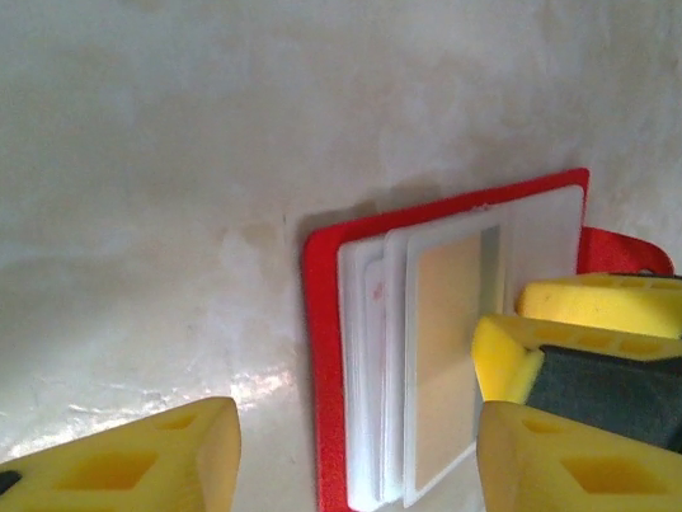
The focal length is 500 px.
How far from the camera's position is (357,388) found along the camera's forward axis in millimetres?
157

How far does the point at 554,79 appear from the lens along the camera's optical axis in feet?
0.663

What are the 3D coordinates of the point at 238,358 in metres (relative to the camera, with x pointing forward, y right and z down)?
(0.137, -0.028, 0.028)

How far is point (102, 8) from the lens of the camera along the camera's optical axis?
101mm

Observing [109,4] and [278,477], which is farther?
[278,477]

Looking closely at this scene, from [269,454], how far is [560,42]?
191mm

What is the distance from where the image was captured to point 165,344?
0.407ft

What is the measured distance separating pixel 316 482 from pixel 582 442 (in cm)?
11.2

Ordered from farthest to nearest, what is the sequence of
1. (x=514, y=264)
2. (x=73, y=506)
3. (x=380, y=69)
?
(x=514, y=264), (x=380, y=69), (x=73, y=506)

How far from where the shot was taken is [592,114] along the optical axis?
22.6cm

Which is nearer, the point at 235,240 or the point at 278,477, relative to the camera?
the point at 235,240

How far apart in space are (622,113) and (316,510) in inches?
9.05

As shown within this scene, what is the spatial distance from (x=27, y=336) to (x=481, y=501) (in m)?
0.208

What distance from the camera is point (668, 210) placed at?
30.7 cm

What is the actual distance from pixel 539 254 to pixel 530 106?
0.204 feet

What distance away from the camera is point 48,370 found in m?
0.109

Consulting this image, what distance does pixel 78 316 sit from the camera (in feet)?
0.362

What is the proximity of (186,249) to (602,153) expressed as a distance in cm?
20.9

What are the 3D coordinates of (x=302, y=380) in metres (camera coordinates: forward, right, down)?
(0.153, -0.011, 0.038)

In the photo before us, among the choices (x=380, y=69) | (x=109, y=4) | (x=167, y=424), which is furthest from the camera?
(x=380, y=69)

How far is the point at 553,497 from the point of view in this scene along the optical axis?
0.061 meters

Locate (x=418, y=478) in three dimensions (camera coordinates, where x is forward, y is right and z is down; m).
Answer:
(0.180, 0.028, 0.080)

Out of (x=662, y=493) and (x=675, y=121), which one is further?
(x=675, y=121)
